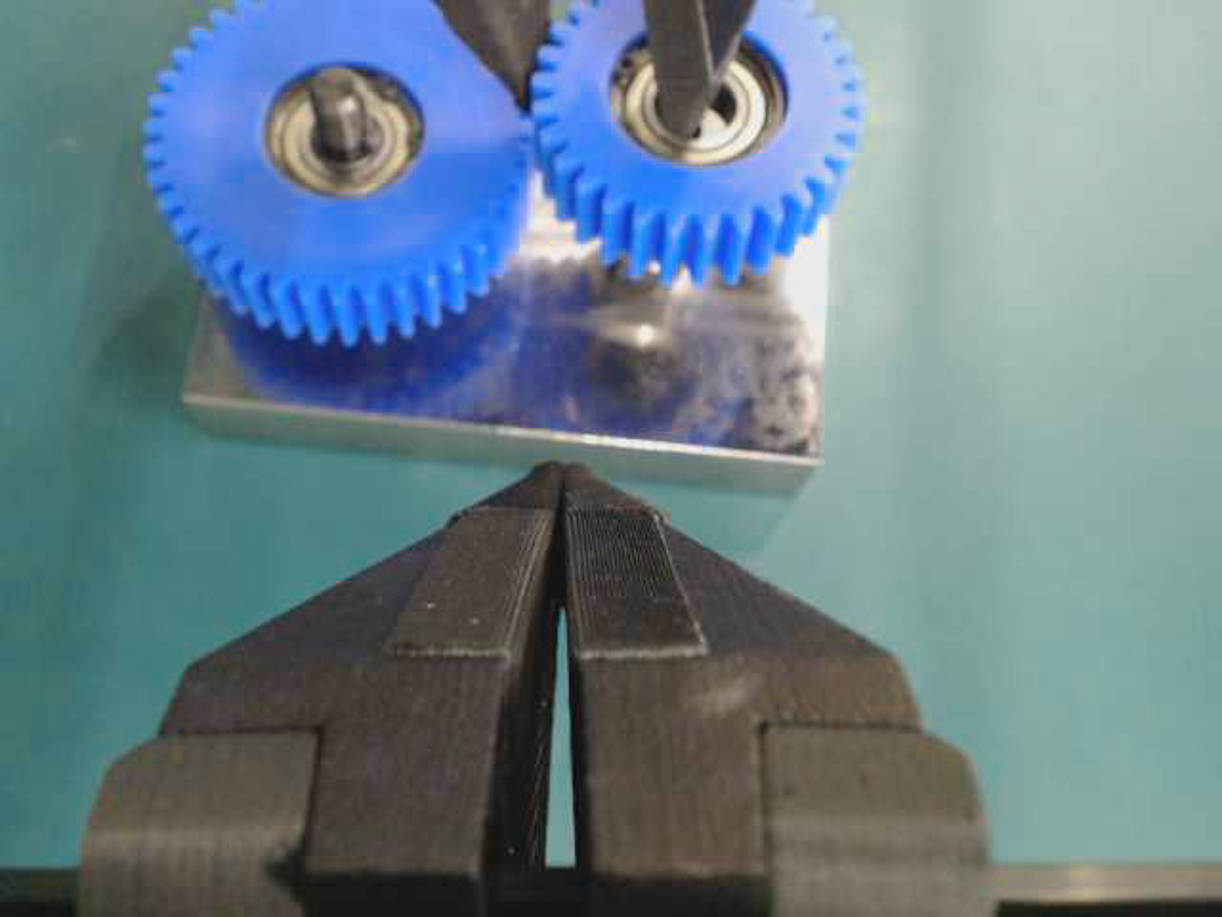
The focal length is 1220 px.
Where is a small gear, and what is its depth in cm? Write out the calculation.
Position in the image: (722, 199)
Endpoints: (537, 141), (856, 141)
Size in pixels = 856 - 537 = 319 px
Physical size ~ 6.0 cm
Distance from the camera = focal length * physical size / size in pixels = 1220 * 6.0 / 319 = 22.9 cm
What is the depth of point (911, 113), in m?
0.34
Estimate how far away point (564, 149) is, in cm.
22.3
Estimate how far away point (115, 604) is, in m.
0.28
